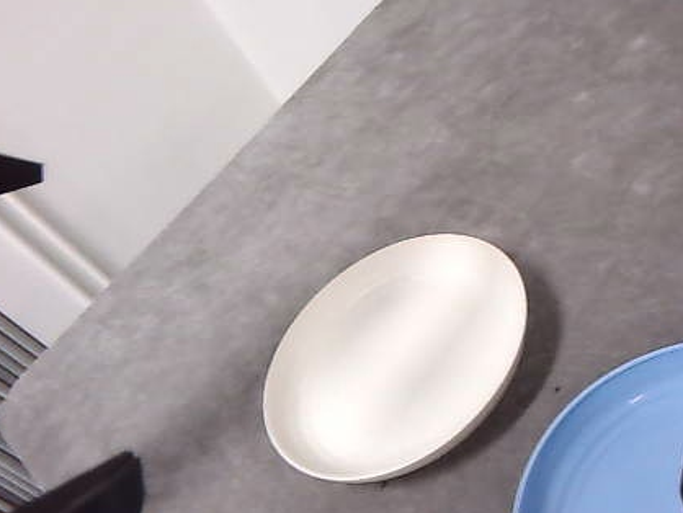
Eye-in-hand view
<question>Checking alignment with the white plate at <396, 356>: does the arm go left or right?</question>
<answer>Left, no doubt.</answer>
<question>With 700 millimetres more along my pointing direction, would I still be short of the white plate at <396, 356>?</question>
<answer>no</answer>
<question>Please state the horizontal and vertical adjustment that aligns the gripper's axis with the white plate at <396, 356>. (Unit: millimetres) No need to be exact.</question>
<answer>You'd move 11 millimetres to the left and 151 millimetres down.</answer>
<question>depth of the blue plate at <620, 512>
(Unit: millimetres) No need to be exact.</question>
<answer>The depth is 366 millimetres.</answer>
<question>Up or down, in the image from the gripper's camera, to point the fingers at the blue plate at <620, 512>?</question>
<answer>I'd say down.</answer>
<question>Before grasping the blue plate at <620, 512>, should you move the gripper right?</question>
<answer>yes</answer>
